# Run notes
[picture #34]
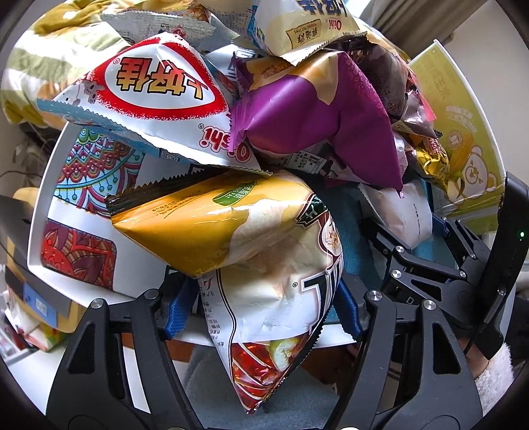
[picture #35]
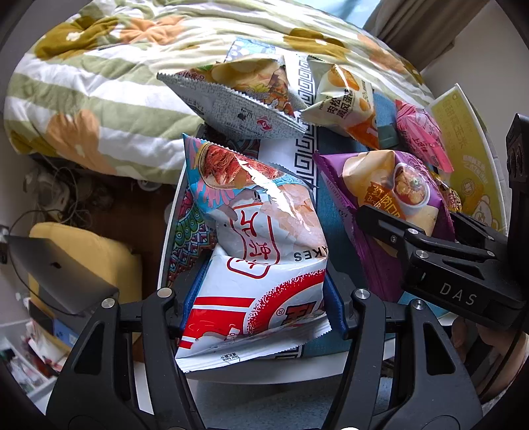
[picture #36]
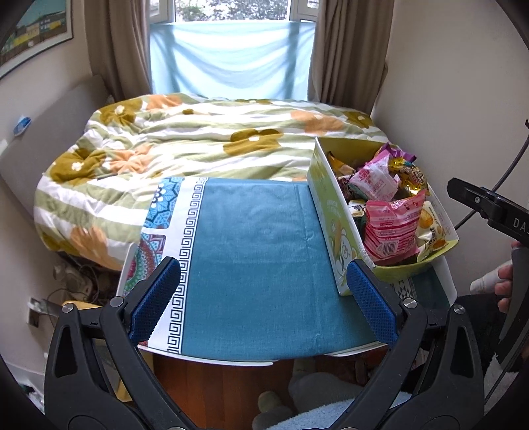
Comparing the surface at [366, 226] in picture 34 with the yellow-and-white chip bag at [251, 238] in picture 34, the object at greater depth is the surface at [366, 226] in picture 34.
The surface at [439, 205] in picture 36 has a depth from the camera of 31.1 centimeters.
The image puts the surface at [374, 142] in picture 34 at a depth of 8.5 centimeters.
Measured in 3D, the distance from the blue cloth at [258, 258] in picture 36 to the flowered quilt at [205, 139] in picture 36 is 73.2 centimeters.
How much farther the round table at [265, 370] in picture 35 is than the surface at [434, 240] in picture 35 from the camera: 4.7 centimeters.
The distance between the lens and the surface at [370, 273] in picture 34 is 13.9 centimeters.
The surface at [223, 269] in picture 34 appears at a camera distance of 8.0 centimeters.
